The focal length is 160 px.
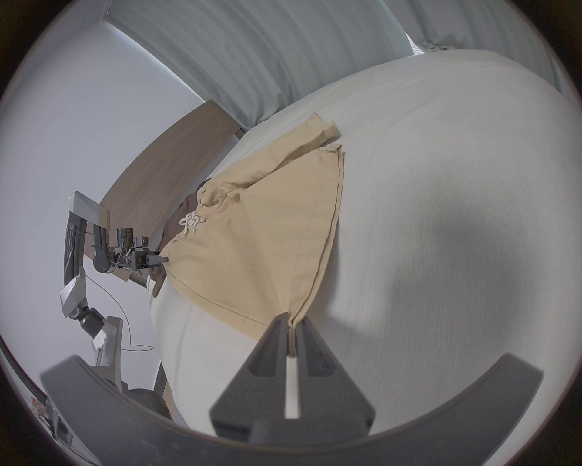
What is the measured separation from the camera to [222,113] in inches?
44.24

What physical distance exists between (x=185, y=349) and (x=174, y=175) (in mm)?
1096

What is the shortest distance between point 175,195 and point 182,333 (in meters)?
0.99

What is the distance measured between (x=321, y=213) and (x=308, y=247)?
0.04 meters

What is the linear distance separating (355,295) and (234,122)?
1616mm

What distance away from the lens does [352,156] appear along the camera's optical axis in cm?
18.7

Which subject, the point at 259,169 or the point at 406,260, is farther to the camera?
the point at 259,169

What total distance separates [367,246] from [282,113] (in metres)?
1.07

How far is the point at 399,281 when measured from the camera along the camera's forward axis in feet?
0.29

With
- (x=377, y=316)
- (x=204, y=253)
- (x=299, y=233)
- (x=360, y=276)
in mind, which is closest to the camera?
(x=377, y=316)

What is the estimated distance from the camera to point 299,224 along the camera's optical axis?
157mm

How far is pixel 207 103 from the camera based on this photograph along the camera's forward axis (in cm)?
101.7

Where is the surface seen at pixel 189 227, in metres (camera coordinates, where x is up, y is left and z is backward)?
(0.018, 0.279, -0.391)

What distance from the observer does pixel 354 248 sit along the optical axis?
4.90 inches

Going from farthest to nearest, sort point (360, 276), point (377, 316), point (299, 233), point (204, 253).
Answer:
point (204, 253)
point (299, 233)
point (360, 276)
point (377, 316)

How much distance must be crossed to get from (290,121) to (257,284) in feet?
2.06

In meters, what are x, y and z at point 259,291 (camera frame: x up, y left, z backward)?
(-0.057, 0.030, -0.149)

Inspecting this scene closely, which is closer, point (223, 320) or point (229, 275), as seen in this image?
point (223, 320)

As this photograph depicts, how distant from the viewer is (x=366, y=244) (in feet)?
0.39

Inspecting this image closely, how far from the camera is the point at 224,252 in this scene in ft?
0.72

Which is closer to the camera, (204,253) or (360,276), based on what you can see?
(360,276)

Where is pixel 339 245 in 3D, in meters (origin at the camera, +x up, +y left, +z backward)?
(-0.010, -0.043, -0.134)

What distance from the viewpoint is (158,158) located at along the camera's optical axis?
0.80 meters
